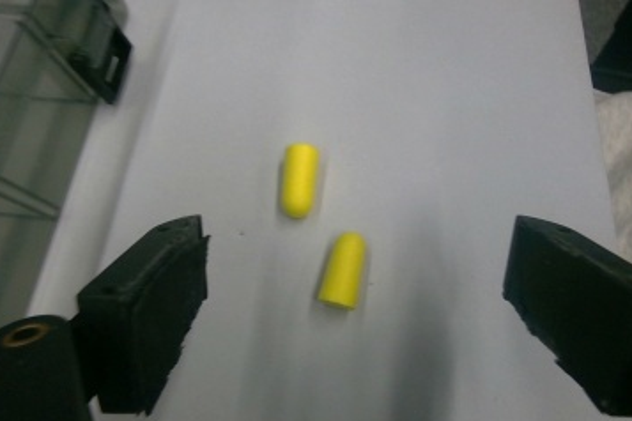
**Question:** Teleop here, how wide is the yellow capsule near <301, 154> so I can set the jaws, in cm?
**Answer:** 1.1 centimetres

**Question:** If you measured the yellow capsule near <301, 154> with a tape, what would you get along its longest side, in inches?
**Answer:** 1.0 inches

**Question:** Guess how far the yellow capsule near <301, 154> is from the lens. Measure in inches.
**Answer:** 5.2 inches

